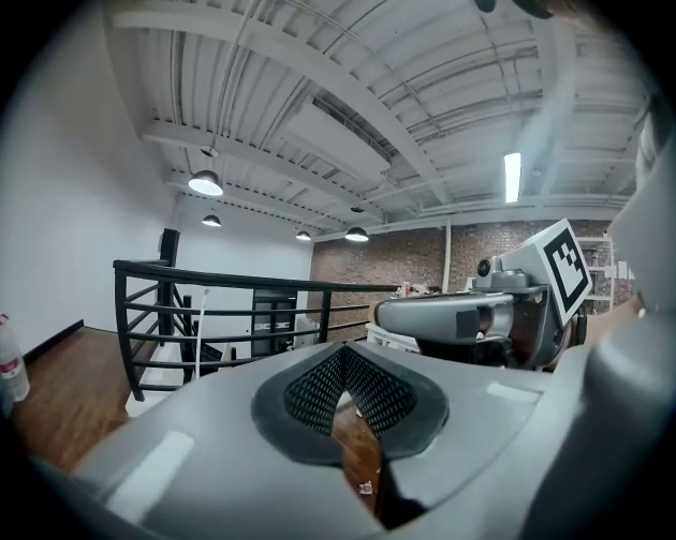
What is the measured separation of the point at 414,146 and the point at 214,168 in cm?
391.2

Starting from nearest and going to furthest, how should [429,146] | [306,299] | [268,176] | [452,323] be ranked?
1. [452,323]
2. [429,146]
3. [268,176]
4. [306,299]

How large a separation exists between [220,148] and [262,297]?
5387 mm

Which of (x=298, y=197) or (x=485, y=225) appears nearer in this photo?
(x=485, y=225)

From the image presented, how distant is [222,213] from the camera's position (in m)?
4.73

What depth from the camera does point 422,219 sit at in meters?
3.52

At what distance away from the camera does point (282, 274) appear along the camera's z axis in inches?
252.03

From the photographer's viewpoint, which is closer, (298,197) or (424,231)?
(424,231)

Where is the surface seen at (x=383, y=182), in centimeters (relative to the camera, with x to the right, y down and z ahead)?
(79.1, -151.6, 253.3)

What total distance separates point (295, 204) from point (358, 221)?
7.253 ft

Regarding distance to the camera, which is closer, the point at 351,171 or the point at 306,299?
the point at 351,171

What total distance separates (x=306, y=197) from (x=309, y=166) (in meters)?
1.44

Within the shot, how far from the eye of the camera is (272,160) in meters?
2.35

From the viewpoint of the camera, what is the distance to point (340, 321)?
18.137 feet

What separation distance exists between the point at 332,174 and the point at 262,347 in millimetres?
6817

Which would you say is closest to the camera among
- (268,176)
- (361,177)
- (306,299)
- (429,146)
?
(429,146)

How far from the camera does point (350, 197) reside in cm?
351.6

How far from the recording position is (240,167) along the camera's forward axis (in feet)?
8.95

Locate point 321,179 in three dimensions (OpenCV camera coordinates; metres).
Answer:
(-0.341, -1.838, 3.000)

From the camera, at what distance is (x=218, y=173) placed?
9.397 feet

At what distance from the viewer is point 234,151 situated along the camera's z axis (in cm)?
194.2

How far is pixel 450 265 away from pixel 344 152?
3.02 metres

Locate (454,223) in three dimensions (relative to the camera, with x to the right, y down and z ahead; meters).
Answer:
(2.548, -1.006, 3.008)
